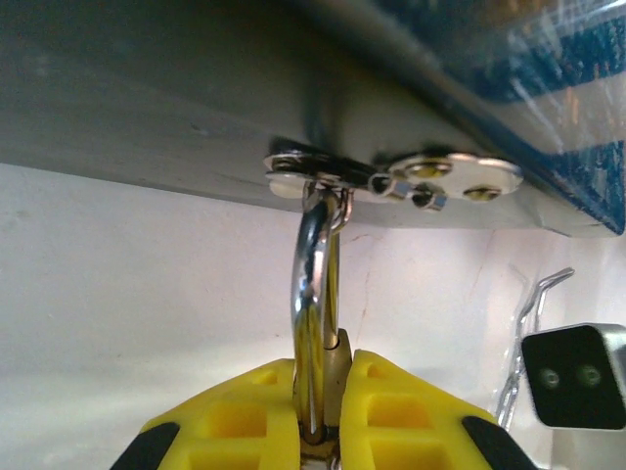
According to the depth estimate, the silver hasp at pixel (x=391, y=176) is 2.3 inches from the camera.
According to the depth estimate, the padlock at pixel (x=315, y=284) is 2.3 inches from the camera.
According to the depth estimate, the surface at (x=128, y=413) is 3.9 inches from the camera.
